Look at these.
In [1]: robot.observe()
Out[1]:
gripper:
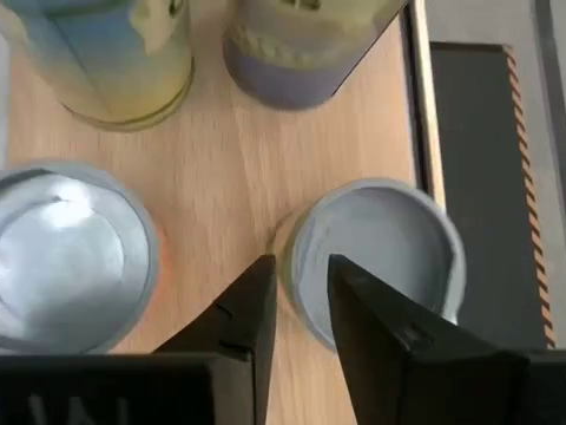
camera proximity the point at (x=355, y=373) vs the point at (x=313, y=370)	The point at (x=355, y=373).
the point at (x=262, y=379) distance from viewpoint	7 cm.
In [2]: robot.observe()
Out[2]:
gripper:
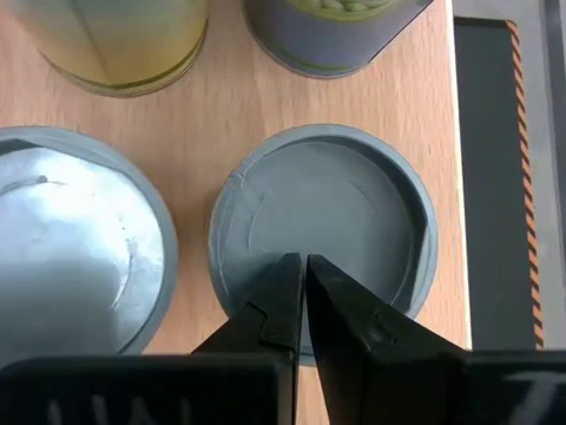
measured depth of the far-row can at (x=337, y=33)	14 cm.
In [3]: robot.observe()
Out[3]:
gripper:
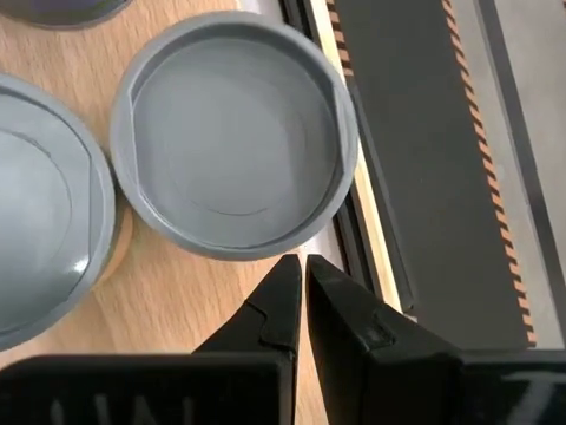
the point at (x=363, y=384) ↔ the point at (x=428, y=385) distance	2 cm.
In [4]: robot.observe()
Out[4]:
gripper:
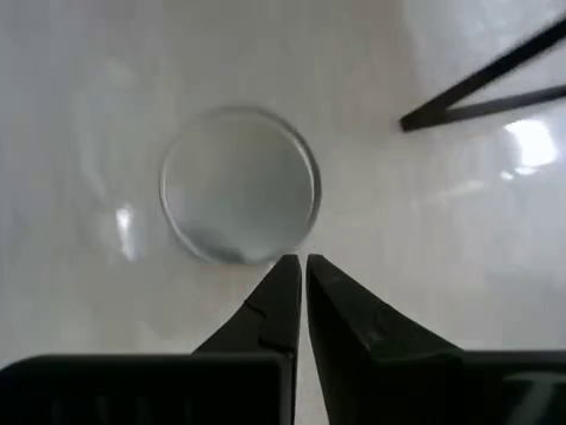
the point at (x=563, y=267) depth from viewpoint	32 cm.
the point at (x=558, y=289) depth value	32 cm.
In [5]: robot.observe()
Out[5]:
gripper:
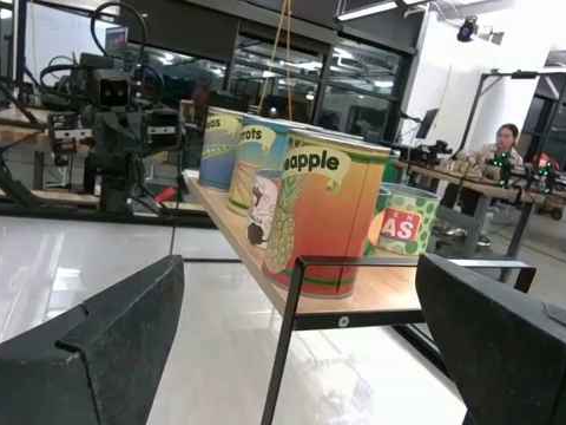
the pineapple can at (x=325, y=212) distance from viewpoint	26 cm.
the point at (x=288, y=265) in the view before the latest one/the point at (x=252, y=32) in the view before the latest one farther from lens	The point at (x=252, y=32) in the view before the latest one.
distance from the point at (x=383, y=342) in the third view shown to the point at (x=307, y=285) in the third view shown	4 cm.
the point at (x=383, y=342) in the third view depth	6 cm.
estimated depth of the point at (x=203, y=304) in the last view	48 cm.
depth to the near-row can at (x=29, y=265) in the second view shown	9 cm.
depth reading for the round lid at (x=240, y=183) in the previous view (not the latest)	27 cm.
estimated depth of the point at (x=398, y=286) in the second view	12 cm.
